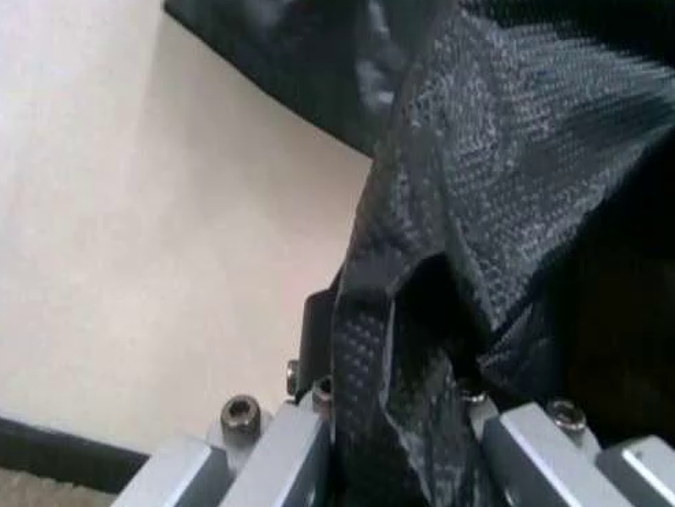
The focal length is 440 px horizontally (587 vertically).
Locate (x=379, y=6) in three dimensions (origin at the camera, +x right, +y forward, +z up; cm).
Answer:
(2.5, 26.8, 10.9)

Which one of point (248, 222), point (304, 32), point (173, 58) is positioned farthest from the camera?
point (248, 222)

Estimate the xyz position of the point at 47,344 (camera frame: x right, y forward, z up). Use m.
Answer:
(-0.265, 0.399, -0.062)

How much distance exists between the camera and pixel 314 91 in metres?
0.275

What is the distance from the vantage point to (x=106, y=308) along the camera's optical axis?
1.300ft

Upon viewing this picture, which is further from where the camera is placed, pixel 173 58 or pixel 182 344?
pixel 182 344

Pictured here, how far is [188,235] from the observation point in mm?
384

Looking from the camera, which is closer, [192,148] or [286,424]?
[286,424]

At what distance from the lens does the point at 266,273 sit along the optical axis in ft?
1.371

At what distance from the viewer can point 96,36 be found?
1.003ft

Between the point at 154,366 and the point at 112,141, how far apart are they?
0.578 ft

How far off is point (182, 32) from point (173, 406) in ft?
0.935

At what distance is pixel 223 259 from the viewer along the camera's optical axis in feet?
1.320

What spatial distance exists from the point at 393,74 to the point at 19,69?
0.254m

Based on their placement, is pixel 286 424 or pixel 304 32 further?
pixel 304 32

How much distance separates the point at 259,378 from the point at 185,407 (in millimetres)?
82

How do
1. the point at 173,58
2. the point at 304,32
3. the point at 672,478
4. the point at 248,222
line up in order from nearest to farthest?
the point at 672,478 → the point at 304,32 → the point at 173,58 → the point at 248,222

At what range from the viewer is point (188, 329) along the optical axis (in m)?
0.425

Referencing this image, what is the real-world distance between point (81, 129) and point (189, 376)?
0.675 ft

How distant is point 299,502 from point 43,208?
35.8 cm

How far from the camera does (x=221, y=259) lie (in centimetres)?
40.2

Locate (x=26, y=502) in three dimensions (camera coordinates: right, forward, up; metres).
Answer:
(-0.318, 0.438, -0.190)

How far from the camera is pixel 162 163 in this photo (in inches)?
13.95
